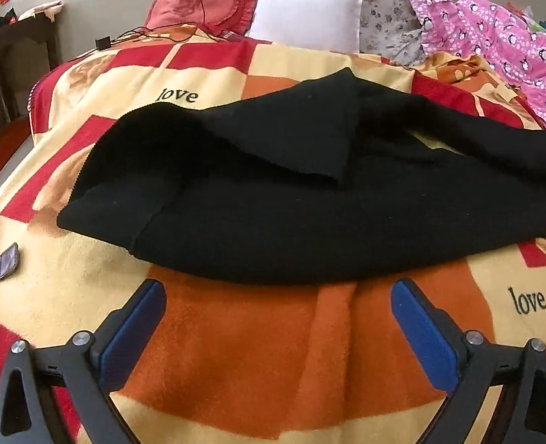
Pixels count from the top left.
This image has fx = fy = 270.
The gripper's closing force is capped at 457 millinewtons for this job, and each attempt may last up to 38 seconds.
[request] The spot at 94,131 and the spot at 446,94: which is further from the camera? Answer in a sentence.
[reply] The farther one is the spot at 446,94.
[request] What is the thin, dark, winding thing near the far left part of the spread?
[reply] It looks like a black cable.
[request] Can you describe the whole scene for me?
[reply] A rumpled dark cloth lies across a colourful spread that looks like a bed cover. Several pillows or folded fabrics sit along the far edge, with a thin cable near them. Two gripper fingers reach in from the bottom corners.
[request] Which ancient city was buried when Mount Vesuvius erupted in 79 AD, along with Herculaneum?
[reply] Pompeii
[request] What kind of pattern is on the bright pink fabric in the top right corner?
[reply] A print of small white and dark figures
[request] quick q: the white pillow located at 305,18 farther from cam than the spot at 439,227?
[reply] yes
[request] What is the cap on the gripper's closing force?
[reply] The closing force is capped at 457 millinewtons.
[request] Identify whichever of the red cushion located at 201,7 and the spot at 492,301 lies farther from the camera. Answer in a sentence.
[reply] That's the red cushion located at 201,7.
